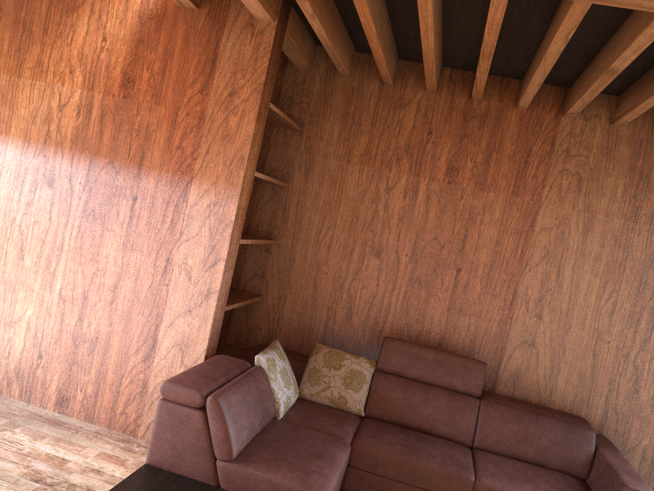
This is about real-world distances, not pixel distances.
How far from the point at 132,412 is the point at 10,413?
24.9 inches

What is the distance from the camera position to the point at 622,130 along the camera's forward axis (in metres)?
3.37

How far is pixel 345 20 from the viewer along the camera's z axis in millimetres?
3140

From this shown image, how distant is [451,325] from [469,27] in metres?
1.75

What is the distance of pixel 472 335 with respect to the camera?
11.6 ft

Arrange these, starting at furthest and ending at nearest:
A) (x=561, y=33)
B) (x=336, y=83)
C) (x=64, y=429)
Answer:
(x=336, y=83)
(x=64, y=429)
(x=561, y=33)

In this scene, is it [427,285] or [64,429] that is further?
[427,285]

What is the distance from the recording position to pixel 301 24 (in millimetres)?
3304

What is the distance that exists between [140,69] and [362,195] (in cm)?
150

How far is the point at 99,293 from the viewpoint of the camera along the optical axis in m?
3.08

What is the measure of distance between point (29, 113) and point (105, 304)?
115 cm

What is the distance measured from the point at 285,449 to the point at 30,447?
1234 mm

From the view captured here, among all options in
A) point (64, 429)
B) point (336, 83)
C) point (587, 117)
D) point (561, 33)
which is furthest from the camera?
point (336, 83)

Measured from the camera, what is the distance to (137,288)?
9.97ft

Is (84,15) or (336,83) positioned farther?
(336,83)

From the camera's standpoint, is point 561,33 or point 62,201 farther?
point 62,201

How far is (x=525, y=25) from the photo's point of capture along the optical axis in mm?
2665

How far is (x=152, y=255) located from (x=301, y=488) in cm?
145

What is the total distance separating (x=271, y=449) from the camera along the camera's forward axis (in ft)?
8.28

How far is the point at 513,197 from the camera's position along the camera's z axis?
3.49 m

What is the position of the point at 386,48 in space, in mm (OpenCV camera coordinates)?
(275, -1092, 3086)

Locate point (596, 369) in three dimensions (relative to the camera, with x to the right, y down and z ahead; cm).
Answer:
(157, 73, 340)

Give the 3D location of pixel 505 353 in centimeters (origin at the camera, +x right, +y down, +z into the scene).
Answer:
(105, 65, 350)
